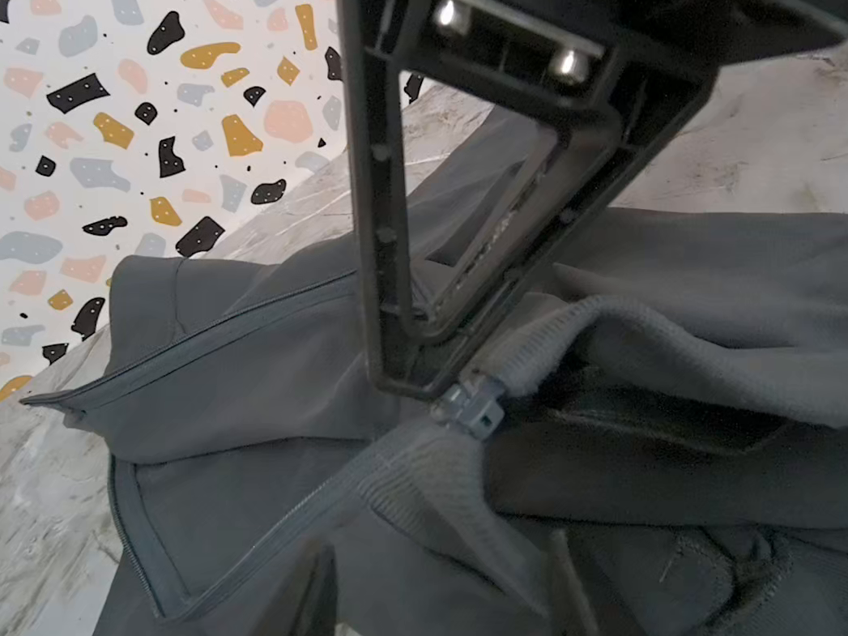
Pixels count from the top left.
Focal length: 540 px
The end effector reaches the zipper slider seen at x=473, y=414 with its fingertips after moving 0.008 m right, 0.014 m up and 0.022 m forward.
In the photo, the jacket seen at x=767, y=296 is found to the right of the gripper.
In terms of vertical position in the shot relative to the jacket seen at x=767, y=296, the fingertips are further down.
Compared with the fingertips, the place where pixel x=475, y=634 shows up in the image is lower.
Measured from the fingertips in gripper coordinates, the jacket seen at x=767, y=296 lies 0.153 m right, 0.036 m down and 0.152 m forward.
